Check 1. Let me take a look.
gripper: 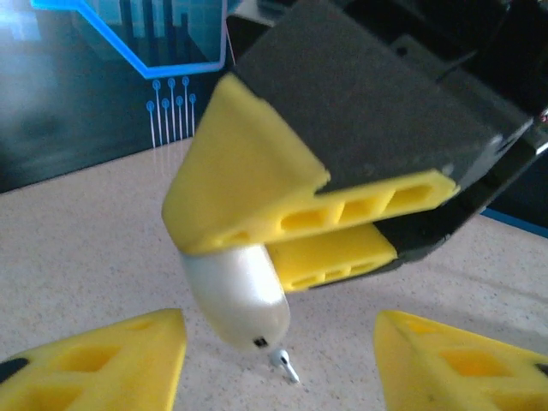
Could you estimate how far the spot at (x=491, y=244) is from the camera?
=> 51.8 centimetres
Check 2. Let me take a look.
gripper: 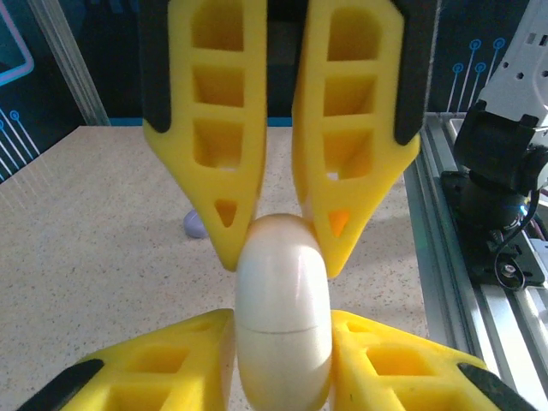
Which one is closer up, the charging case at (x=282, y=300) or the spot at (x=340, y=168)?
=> the charging case at (x=282, y=300)
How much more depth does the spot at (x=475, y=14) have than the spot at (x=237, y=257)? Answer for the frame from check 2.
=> 46.5 centimetres
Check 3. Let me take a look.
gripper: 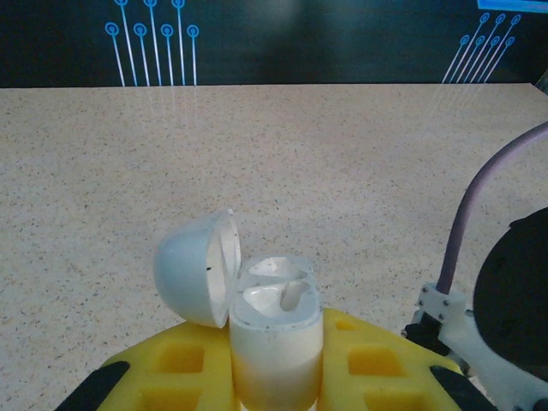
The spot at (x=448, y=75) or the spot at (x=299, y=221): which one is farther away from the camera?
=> the spot at (x=448, y=75)
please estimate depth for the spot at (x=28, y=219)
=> 34.1 centimetres
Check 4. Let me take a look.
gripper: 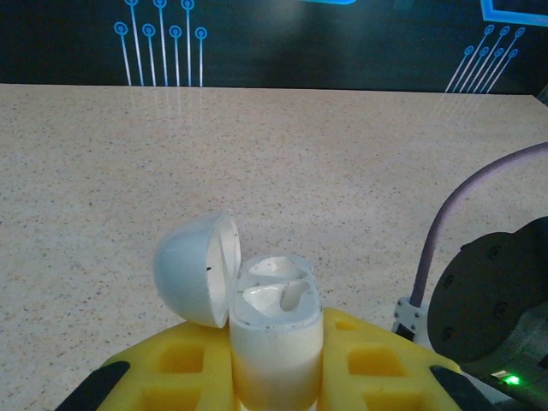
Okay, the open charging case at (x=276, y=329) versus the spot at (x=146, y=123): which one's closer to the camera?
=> the open charging case at (x=276, y=329)
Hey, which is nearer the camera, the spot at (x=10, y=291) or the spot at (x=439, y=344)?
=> the spot at (x=439, y=344)
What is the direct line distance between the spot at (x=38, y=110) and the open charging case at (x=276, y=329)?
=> 53.0 centimetres
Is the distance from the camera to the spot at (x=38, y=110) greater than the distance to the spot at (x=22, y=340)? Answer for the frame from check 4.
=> yes
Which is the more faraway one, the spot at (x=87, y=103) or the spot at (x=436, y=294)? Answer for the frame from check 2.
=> the spot at (x=87, y=103)
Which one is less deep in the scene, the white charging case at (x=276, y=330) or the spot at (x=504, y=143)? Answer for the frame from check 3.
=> the white charging case at (x=276, y=330)
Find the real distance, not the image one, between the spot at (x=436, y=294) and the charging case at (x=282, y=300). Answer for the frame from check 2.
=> 34.6 centimetres
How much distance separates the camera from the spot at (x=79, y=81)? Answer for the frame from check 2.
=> 74.3 centimetres
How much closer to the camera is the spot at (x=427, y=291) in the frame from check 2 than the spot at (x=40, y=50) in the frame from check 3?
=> 10.4 centimetres
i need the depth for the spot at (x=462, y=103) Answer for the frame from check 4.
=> 67.0 centimetres
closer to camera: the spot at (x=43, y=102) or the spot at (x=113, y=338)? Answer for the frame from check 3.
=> the spot at (x=113, y=338)
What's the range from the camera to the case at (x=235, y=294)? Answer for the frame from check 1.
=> 7.5 centimetres
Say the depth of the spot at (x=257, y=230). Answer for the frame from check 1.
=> 6.9 centimetres
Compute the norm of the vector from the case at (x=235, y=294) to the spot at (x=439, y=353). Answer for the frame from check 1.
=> 4.4 centimetres
